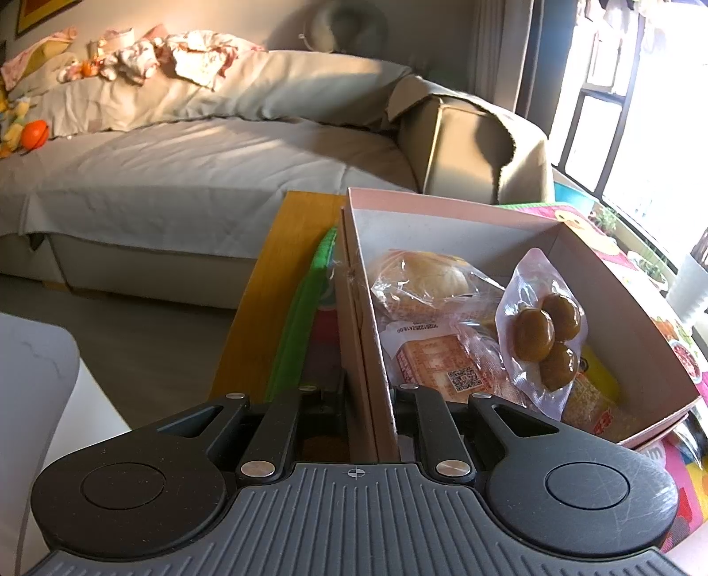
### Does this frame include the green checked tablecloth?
no

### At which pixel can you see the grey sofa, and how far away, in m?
(199,155), 0.69 meters

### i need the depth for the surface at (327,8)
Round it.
0.94 meters

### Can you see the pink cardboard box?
yes

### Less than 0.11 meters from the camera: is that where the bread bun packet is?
no

